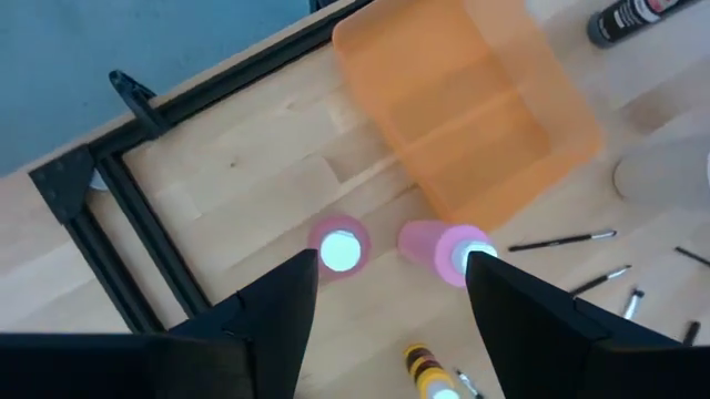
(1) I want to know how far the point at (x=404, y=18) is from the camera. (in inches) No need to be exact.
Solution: 16 in
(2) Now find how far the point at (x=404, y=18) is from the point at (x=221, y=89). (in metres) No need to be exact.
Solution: 0.22 m
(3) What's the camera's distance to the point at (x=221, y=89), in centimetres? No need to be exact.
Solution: 39 cm
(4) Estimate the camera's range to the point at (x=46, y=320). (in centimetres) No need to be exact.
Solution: 37 cm
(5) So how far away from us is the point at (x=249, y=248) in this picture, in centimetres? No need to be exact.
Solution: 40 cm
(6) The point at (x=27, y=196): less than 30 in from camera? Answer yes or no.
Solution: yes
